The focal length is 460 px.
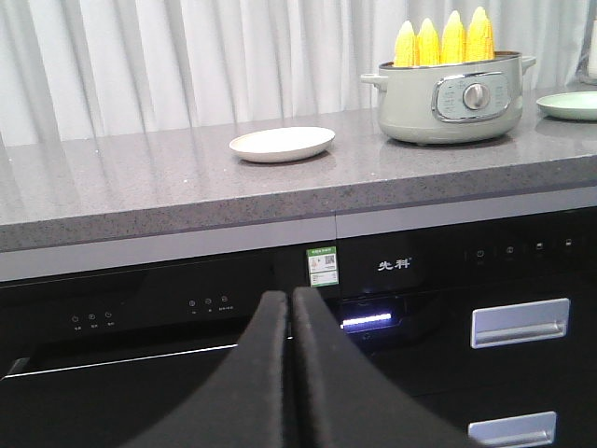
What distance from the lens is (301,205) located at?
65.9cm

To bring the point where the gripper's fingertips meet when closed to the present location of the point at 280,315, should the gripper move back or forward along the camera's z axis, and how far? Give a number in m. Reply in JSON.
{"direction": "back", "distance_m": 0.032}

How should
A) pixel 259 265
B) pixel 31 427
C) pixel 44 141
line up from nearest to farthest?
1. pixel 259 265
2. pixel 31 427
3. pixel 44 141

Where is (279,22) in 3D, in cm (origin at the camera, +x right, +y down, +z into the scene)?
(-2.2, -47.3, 119.5)

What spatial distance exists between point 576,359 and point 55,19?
1.340m

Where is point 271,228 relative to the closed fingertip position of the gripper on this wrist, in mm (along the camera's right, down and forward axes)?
(-24, 2, 555)

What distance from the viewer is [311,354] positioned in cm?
8.4

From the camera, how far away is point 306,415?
7.6 cm

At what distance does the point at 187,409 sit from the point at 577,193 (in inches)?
30.70

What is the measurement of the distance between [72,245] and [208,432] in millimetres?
674

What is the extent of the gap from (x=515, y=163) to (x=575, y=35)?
0.806 meters

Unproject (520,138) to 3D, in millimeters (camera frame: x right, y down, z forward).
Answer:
(395, -115, 790)

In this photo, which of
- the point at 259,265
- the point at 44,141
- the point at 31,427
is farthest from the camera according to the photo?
the point at 44,141

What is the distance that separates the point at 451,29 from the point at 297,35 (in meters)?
0.420

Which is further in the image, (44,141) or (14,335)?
(44,141)

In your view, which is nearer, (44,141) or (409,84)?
(409,84)

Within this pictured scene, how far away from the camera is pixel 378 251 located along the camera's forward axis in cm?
70.4

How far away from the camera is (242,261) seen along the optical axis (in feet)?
2.255

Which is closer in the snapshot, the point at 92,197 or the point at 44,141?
the point at 92,197

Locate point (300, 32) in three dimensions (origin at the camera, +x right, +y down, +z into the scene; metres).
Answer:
(0.032, -0.440, 1.171)

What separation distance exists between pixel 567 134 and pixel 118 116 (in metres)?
1.027

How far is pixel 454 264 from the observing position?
2.369 feet

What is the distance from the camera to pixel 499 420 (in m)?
0.837

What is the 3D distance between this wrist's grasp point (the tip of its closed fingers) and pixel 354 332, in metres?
0.652

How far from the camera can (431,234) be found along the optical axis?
69.9 centimetres

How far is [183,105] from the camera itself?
1.229 m

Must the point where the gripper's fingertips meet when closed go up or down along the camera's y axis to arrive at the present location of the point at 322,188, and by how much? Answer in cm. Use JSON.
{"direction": "up", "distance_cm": 5.6}
